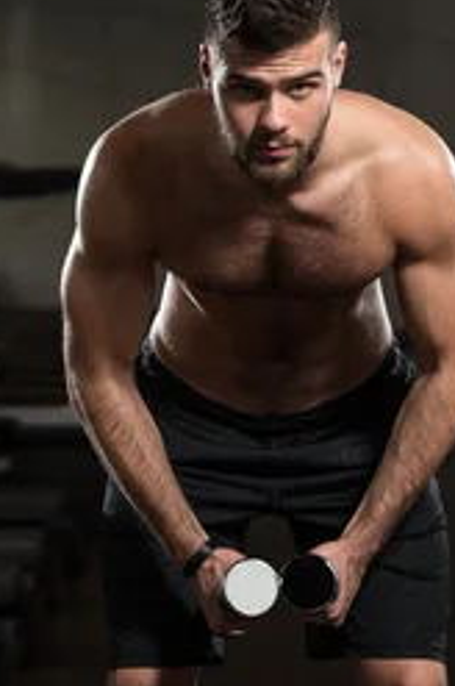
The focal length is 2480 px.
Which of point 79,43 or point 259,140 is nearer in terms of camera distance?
point 259,140

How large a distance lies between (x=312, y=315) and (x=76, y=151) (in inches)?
464

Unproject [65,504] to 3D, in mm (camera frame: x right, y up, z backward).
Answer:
(-428, -425, -6553)

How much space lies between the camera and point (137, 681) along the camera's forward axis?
2601mm

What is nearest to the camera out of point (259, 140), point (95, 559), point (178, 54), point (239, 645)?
point (259, 140)

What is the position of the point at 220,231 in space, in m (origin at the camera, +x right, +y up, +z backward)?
(-0.01, 0.11, -2.47)

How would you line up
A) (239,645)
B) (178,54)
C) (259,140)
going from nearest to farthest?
(259,140)
(239,645)
(178,54)

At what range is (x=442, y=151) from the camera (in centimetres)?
248

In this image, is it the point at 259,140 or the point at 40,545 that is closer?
the point at 259,140

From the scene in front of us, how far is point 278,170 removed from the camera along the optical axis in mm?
2313

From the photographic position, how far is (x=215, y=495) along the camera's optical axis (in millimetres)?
2631

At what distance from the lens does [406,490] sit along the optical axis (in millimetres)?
2518

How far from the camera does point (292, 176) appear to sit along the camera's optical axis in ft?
7.62

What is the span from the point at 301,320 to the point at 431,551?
0.28 metres

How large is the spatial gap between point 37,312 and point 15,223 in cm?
54

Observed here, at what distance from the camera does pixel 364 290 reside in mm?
2638

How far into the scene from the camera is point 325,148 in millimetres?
2434

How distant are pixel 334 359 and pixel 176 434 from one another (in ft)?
0.61

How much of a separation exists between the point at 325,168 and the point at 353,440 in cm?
34

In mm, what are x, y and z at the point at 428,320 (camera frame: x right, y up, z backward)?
(202, 22, -2486)

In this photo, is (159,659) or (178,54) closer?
(159,659)

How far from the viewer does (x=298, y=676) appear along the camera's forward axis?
4.79 meters

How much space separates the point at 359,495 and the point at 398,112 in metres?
0.42
